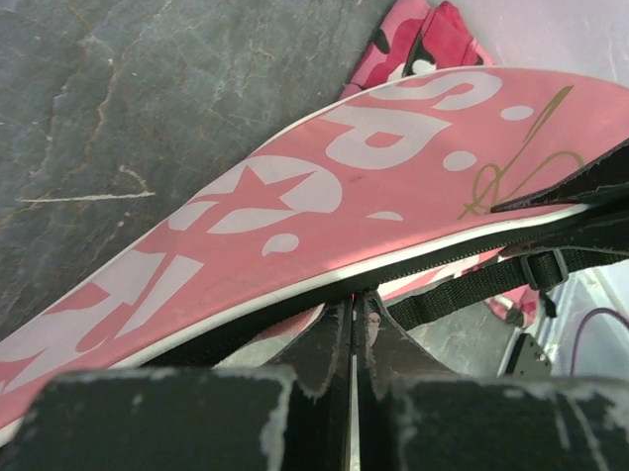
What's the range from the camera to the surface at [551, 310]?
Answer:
Approximately 20 in.
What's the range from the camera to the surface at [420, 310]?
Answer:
Approximately 9 in.
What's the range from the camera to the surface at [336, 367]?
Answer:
Approximately 3 in.
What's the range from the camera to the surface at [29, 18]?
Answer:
Approximately 10 in.
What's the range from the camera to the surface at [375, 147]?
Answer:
Approximately 11 in.
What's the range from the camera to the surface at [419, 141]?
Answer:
Approximately 10 in.
